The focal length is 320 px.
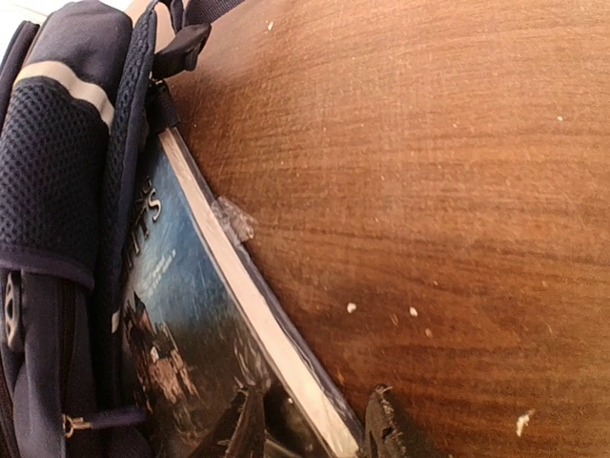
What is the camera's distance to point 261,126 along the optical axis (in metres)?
0.144

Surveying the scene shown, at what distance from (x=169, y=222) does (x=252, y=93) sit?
0.076 meters

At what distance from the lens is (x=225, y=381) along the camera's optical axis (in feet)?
0.362

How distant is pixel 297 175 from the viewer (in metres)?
0.126

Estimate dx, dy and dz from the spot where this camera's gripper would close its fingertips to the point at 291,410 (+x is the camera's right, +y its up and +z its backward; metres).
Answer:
(-0.008, -0.007, -0.004)

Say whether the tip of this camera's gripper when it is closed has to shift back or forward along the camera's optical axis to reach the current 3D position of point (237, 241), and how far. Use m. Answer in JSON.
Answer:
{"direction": "forward", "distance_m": 0.040}

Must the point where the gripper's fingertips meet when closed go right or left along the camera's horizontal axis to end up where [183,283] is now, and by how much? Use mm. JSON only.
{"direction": "left", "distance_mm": 56}

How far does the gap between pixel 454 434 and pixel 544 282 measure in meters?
0.052

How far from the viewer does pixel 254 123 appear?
148mm

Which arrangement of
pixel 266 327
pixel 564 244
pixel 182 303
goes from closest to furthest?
pixel 564 244 → pixel 266 327 → pixel 182 303

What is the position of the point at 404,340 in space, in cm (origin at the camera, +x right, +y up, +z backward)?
(2.9, -3.5, -9.2)

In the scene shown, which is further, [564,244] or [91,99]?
[91,99]

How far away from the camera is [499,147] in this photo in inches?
3.26

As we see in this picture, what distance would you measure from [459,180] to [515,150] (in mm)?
20

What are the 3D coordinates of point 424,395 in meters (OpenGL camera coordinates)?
(0.035, -0.051, -0.085)

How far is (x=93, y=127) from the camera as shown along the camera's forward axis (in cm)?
13.1

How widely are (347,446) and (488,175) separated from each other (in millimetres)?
95

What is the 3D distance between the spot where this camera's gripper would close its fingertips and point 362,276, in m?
0.043

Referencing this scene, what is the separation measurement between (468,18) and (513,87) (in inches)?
1.35

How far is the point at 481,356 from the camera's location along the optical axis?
0.078 meters

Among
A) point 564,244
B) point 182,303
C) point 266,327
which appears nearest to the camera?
point 564,244

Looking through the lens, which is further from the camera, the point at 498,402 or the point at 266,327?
the point at 266,327

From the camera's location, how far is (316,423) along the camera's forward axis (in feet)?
0.302

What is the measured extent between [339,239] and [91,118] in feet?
0.434

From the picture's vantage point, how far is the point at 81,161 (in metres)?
0.126

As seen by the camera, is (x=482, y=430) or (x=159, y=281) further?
(x=159, y=281)

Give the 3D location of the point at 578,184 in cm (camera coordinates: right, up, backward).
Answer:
(7.4, 1.2, -6.8)
